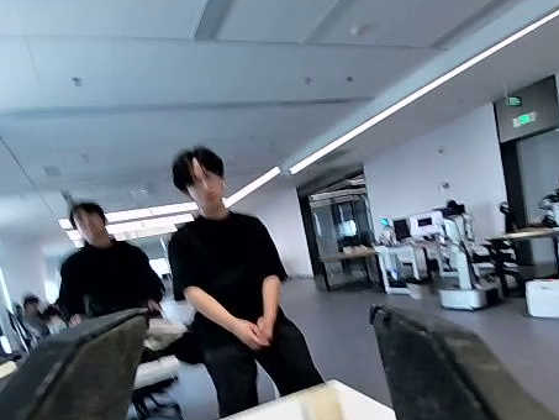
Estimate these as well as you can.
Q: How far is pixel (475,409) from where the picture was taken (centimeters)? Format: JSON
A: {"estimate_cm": 5.6}
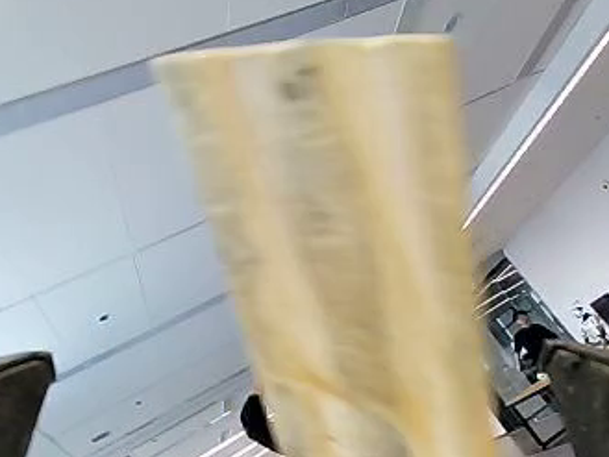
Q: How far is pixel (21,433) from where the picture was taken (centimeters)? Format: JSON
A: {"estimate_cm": 8.3}
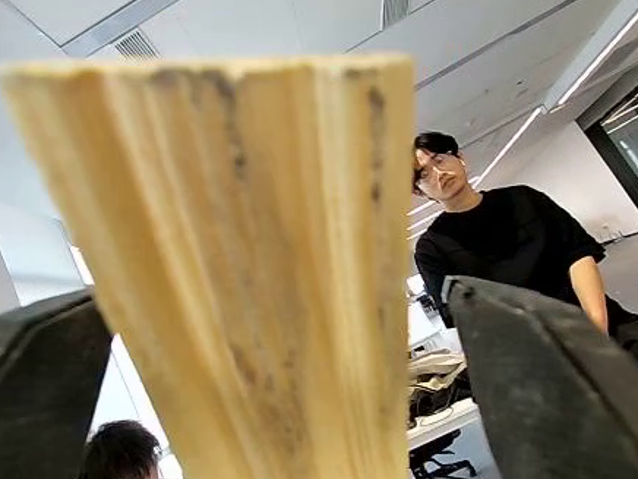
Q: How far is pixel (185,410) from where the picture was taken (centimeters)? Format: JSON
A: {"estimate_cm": 7.7}
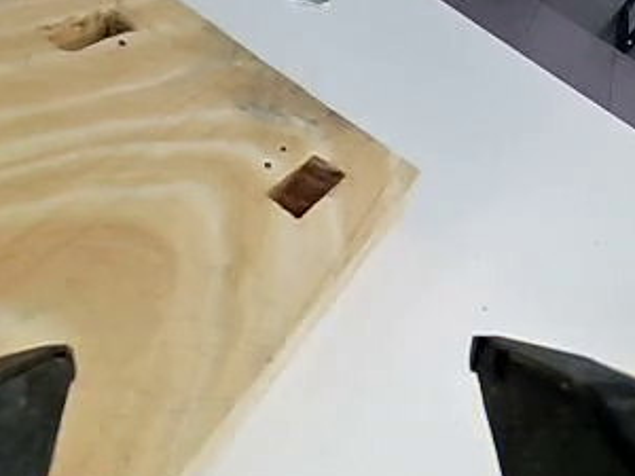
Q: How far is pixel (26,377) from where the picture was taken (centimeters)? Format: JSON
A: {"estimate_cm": 8.2}
